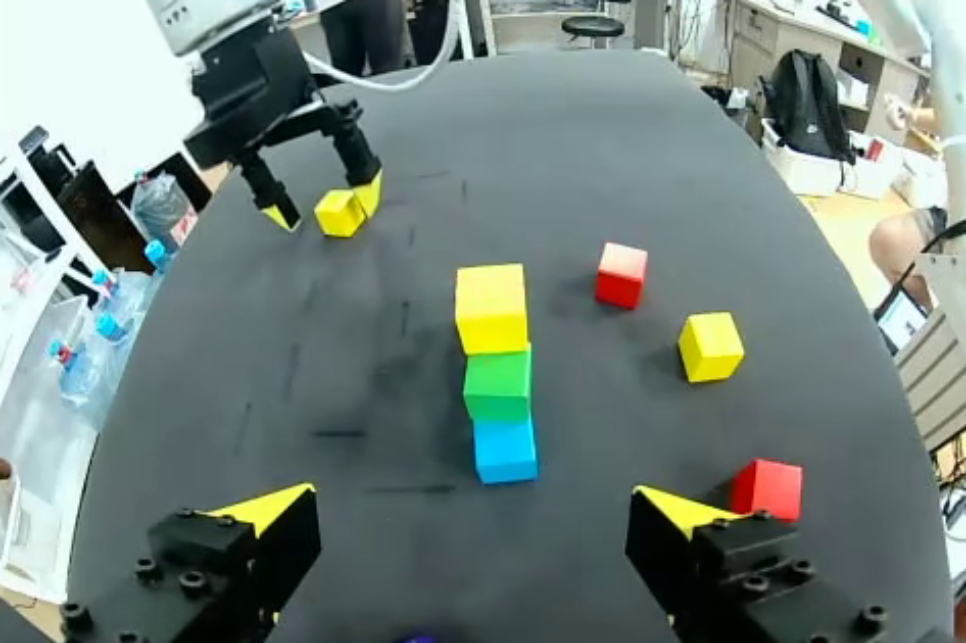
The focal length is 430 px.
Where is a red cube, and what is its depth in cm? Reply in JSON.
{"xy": [621, 274], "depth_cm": 26.0}
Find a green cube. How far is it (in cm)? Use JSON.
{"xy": [499, 378], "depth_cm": 19.5}
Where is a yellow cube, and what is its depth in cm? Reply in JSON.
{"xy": [711, 352], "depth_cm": 21.8}
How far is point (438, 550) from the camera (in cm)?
20.8
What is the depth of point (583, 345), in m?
0.269
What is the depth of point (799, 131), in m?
1.172
